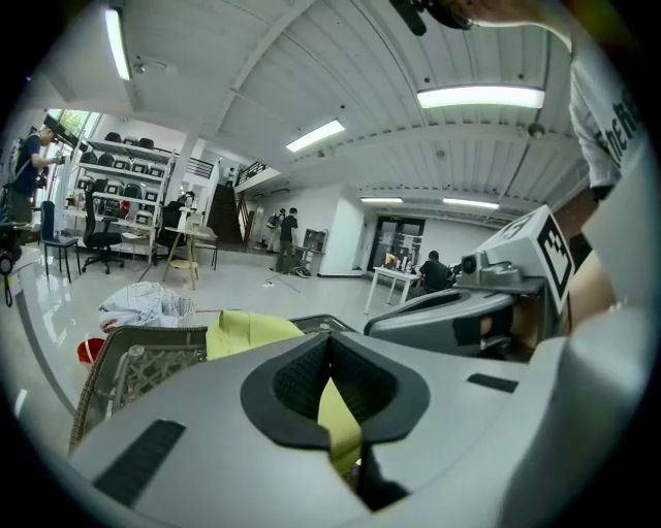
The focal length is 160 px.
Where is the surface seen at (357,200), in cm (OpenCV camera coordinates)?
(95.9, -182.1, 466.1)

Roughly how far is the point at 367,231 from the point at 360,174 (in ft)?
7.45

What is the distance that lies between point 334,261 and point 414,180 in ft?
9.77

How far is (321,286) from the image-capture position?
3452 millimetres

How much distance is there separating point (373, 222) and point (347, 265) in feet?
6.46

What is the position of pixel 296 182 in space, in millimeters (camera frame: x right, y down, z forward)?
(-999, -2524, 4771)

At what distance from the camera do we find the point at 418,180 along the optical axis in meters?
3.02

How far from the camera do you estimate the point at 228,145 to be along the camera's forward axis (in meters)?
2.56

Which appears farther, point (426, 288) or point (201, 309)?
point (426, 288)

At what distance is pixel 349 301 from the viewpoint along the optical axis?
2802 mm

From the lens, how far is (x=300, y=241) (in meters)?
4.88

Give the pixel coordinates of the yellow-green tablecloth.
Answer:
[338, 419]

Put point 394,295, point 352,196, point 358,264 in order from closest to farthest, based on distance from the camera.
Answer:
point 394,295 → point 352,196 → point 358,264

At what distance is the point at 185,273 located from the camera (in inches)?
75.66

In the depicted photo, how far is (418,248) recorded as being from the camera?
15.275ft

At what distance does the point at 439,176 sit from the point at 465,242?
8.402ft

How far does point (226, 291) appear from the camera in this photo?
1874 mm

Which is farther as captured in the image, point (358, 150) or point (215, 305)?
point (358, 150)
